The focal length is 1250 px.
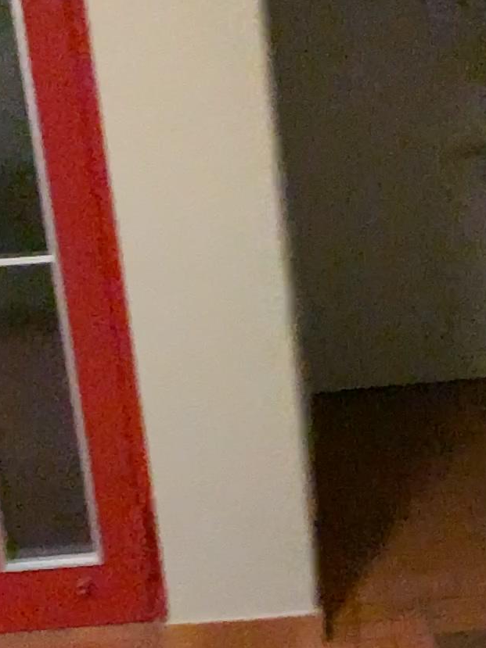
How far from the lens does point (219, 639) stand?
3.41 metres

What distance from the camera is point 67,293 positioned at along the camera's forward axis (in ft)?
10.9

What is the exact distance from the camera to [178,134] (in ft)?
9.88

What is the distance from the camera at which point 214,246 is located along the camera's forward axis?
307cm

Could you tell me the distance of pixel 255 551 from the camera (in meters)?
3.27

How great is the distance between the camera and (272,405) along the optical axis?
3155 millimetres

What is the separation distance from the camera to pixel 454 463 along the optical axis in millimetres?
4515

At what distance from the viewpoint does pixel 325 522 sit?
13.4ft

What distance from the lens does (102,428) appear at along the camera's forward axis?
3.40 meters
